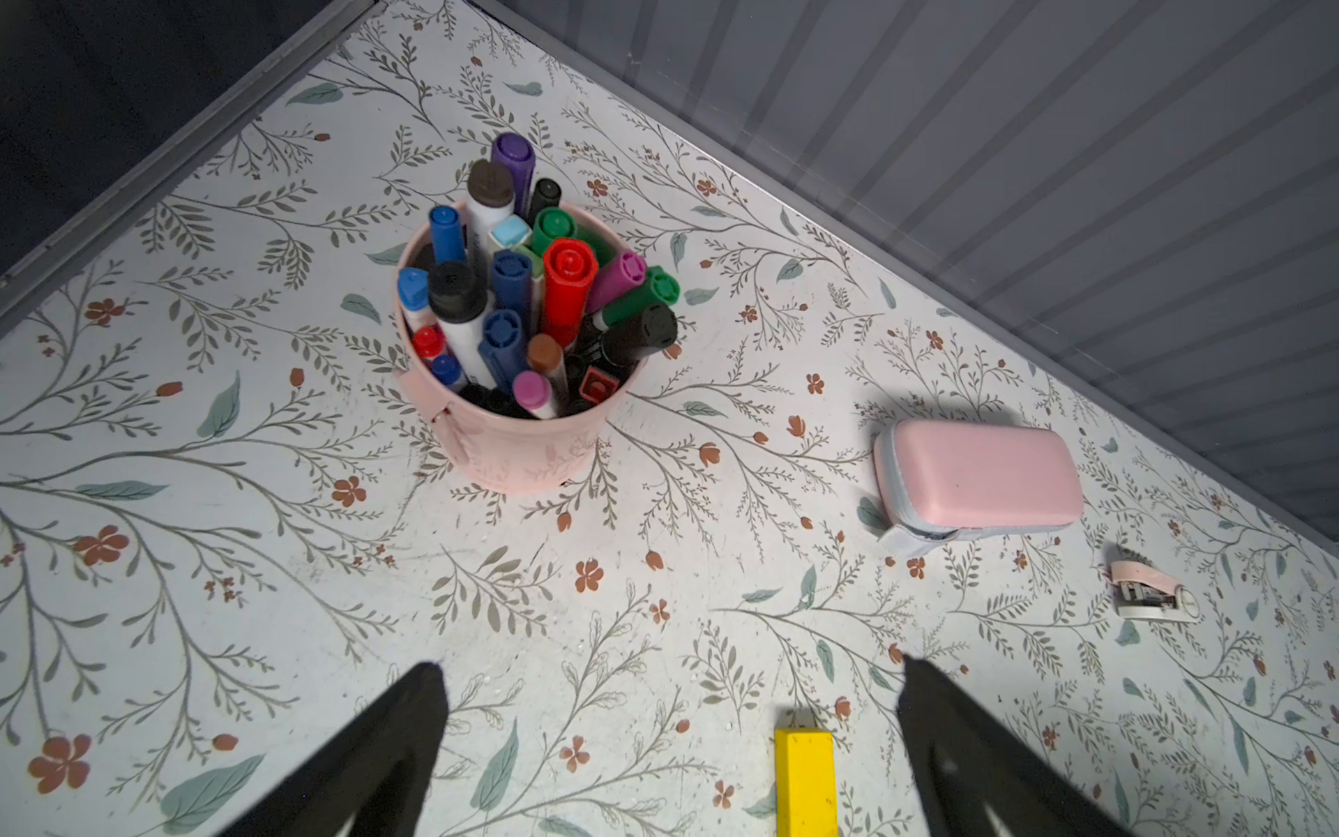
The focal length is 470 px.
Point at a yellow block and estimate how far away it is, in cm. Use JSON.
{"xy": [806, 768], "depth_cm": 24.8}
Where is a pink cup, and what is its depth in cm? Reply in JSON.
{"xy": [513, 455], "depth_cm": 19.0}
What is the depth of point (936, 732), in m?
0.082
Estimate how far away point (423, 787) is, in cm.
8.6
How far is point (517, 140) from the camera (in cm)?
15.7
